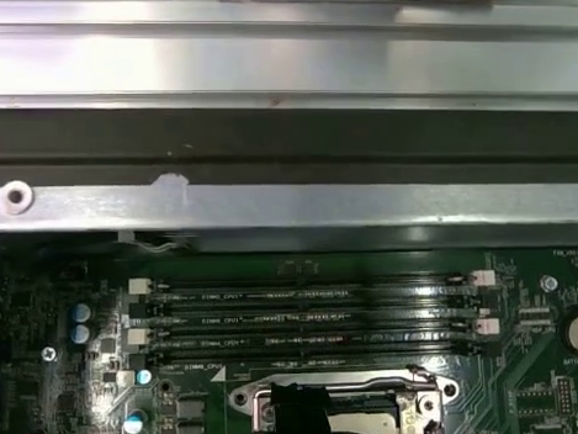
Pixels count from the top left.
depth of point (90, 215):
7 cm.
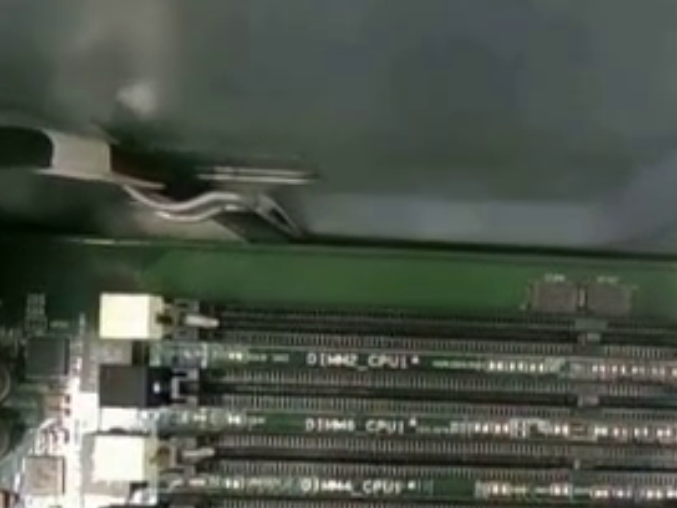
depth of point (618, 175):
12 cm.
